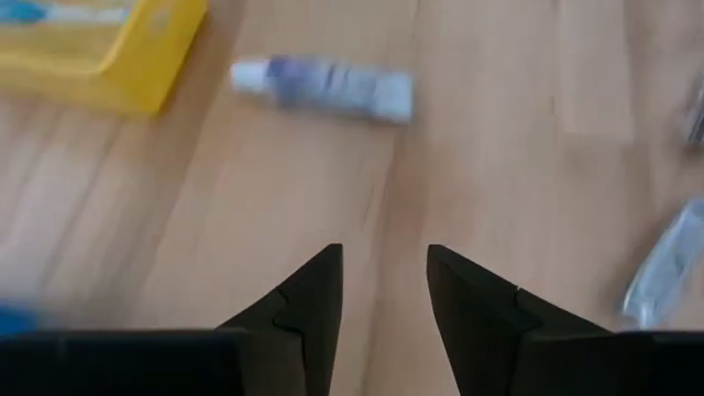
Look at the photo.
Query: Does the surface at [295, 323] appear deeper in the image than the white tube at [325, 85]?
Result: No.
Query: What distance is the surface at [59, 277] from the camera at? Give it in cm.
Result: Approx. 17.6 centimeters.
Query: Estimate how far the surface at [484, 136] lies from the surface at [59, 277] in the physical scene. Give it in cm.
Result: Approx. 23.4 centimeters.
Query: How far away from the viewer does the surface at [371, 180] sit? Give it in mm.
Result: Approx. 192 millimeters.
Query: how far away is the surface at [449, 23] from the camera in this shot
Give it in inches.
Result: Approx. 9.0 inches.
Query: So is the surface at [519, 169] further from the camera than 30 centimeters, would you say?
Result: No.
